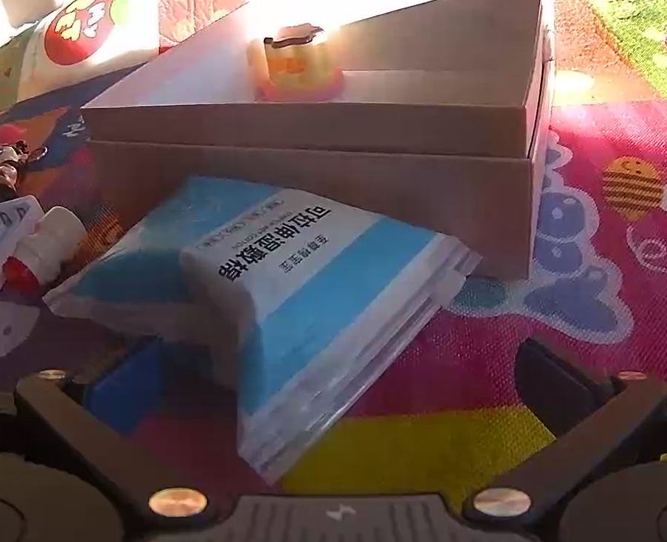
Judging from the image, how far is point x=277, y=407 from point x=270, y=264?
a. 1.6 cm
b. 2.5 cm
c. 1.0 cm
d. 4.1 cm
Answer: d
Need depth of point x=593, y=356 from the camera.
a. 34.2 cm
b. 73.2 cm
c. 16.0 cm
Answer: c
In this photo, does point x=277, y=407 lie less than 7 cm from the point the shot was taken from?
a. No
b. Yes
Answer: a
